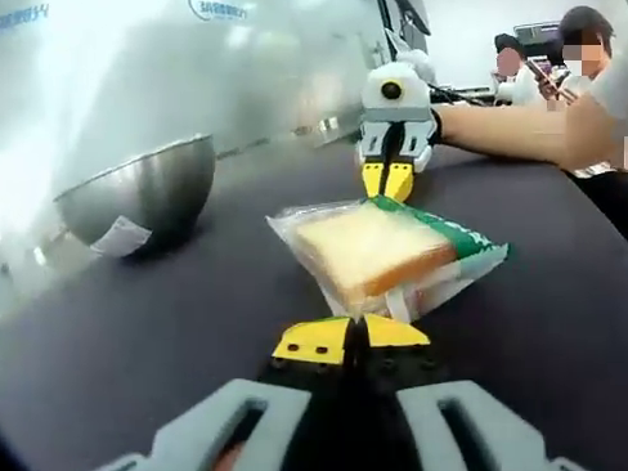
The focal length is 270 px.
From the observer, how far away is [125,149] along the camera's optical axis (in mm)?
443

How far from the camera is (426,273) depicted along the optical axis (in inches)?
5.18

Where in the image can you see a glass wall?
(117, 48)

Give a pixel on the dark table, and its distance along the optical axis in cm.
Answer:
(146, 330), 18.8 cm

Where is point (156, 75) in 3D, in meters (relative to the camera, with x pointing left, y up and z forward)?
(0.379, 0.350, 0.470)

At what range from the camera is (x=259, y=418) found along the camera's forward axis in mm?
58

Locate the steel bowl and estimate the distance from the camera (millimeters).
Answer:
[138, 194], 245 millimeters

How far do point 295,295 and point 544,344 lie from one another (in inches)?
6.39

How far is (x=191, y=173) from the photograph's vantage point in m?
0.31

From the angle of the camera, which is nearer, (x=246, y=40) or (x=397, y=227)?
(x=397, y=227)

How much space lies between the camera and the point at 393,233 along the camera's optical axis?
163 millimetres

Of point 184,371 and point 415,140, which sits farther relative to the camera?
point 415,140

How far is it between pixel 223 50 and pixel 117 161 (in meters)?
0.44

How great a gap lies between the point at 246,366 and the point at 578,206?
30.2 centimetres

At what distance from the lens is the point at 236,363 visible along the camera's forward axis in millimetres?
141

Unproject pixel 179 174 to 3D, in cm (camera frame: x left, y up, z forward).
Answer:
(16.2, 6.8, 29.1)

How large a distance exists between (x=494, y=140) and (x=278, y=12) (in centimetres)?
95.4

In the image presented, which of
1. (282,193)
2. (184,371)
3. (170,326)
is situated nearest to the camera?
(184,371)

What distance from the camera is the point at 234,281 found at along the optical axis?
0.763 feet

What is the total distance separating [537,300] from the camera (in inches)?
4.35
